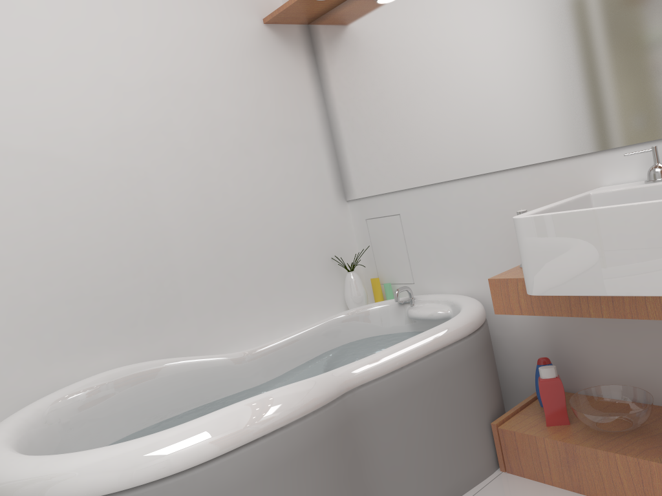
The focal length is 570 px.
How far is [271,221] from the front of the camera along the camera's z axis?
8.57 ft

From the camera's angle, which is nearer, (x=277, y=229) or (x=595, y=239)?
(x=595, y=239)

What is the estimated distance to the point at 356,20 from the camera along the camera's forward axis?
8.41ft

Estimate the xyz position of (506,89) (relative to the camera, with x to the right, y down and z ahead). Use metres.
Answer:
(0.64, -0.58, 2.08)

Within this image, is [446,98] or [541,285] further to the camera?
[446,98]

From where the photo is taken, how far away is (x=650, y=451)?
5.45 feet

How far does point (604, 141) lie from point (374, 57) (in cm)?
109

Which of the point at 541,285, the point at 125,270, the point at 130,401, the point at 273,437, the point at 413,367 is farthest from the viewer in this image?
the point at 125,270

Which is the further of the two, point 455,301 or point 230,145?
point 230,145

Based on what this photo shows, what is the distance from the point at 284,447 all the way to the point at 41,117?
148cm

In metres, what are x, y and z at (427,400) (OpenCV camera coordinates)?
(0.32, 0.50, 1.88)

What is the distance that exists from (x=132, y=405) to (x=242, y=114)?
1304 millimetres

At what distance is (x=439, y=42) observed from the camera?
2.25 meters

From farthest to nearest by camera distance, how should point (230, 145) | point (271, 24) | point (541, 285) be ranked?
point (271, 24)
point (230, 145)
point (541, 285)

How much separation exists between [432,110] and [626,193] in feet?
2.92

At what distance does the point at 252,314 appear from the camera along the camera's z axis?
252cm

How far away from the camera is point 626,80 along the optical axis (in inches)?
69.4

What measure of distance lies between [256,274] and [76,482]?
141 centimetres

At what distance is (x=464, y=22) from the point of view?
7.05 ft

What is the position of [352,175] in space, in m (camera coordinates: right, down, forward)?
(0.10, -0.36, 2.82)

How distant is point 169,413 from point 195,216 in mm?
796

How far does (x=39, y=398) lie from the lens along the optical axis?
1984 mm

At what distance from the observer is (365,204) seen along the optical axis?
280 centimetres
